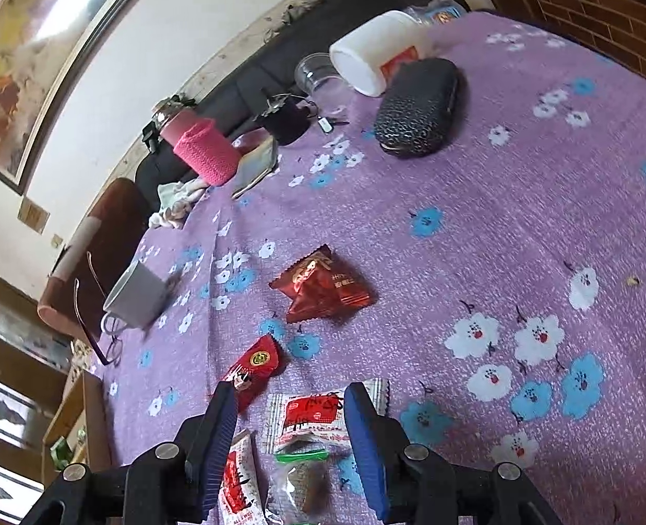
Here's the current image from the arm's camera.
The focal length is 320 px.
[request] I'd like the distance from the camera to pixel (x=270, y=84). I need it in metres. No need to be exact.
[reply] 1.24 metres.
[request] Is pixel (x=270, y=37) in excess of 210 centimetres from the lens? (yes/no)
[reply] No.
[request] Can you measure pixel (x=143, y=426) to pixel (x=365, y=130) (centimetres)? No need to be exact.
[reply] 40 centimetres.
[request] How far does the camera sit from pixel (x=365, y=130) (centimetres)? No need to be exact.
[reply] 33 centimetres.
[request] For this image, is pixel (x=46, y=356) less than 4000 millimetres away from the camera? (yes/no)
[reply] Yes.
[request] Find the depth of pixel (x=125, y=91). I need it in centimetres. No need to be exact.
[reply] 135 centimetres.
